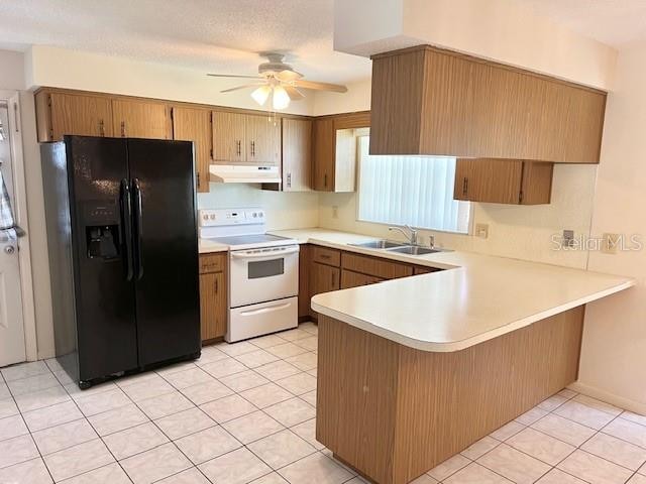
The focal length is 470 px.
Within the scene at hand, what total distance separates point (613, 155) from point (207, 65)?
3023 millimetres

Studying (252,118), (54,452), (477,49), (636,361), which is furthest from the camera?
(252,118)

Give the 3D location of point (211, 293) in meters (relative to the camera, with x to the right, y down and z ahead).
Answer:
(-0.94, 0.44, 3.99)

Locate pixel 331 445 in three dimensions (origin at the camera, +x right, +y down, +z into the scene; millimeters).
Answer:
(45, 1056, 2463)

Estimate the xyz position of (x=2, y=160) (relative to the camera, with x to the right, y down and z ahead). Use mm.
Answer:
(-2395, -607, 3545)

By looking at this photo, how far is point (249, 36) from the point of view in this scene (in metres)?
2.93

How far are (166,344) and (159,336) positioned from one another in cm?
8

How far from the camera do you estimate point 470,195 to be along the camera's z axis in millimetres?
3498

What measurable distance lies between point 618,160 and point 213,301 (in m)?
3.15

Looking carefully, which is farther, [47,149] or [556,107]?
[47,149]

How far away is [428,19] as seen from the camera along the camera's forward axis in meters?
1.93

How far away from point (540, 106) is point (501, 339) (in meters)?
1.31

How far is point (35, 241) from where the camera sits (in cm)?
375

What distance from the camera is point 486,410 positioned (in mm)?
2680

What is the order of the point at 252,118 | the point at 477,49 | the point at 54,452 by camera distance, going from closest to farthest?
the point at 477,49 → the point at 54,452 → the point at 252,118

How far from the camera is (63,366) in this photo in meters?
3.64

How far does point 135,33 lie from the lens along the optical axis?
2.93 meters

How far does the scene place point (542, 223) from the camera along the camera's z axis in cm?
338

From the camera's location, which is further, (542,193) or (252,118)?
(252,118)

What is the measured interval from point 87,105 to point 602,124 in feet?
11.8

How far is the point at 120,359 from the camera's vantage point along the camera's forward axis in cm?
338

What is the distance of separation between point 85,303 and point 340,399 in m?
1.92

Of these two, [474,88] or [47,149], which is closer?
[474,88]
